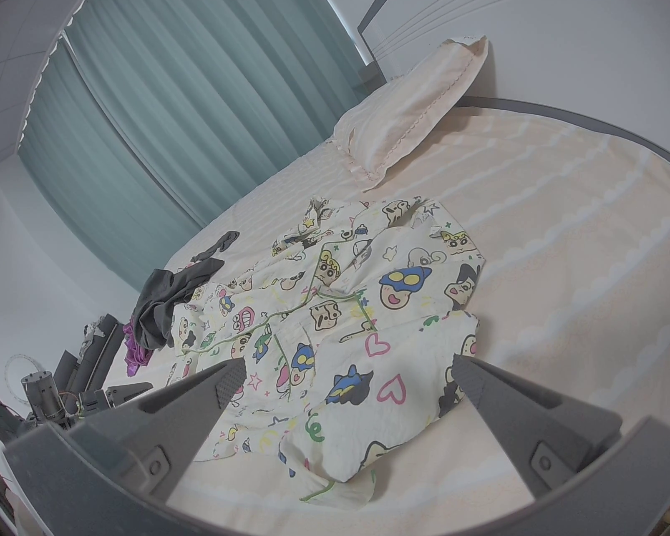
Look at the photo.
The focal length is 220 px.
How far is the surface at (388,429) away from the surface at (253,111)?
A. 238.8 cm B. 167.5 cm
B.
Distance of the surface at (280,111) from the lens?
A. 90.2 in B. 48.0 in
B.
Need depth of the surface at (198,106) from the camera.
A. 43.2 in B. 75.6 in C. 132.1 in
A.
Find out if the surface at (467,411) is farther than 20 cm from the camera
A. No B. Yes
A.
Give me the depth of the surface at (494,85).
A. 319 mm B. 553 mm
A.
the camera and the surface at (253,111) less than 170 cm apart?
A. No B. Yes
B.
